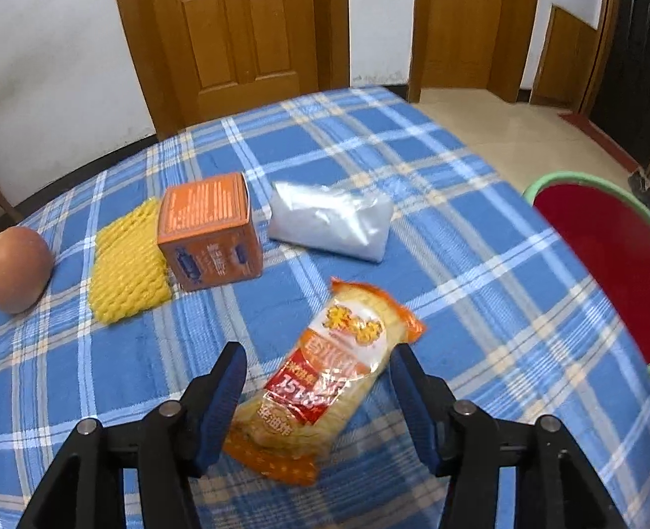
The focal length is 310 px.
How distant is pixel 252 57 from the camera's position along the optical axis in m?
1.282

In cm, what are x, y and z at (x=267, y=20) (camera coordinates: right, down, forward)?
(-28.0, -120.9, 114.0)

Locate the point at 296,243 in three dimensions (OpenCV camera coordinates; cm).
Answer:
(-1.7, -1.2, 17.7)

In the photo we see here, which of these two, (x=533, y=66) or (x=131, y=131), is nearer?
(x=131, y=131)

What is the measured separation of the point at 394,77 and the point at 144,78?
4.081 ft

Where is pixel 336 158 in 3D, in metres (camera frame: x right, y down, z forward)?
(0.009, -0.085, 0.234)

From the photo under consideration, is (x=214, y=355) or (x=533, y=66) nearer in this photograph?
(x=214, y=355)

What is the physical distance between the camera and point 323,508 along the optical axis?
9.9cm

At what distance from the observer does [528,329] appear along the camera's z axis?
142mm

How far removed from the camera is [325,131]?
26.1cm

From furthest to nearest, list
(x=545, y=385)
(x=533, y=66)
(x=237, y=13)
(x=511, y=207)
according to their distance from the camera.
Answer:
(x=533, y=66)
(x=237, y=13)
(x=511, y=207)
(x=545, y=385)

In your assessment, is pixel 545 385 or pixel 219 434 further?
pixel 545 385

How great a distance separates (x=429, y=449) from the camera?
6.6 cm

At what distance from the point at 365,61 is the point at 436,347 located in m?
1.555

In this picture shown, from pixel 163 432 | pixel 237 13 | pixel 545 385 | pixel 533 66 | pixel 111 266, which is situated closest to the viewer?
pixel 163 432

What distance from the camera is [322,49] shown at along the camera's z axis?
1276 mm

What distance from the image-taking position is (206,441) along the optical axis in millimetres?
68

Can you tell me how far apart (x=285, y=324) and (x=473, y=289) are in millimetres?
106

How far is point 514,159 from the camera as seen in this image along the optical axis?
3.979ft

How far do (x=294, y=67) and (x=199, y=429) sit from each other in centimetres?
173.1

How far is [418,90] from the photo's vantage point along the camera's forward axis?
147.9cm

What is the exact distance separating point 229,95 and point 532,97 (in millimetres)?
2141

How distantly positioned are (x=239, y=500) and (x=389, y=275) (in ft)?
0.453
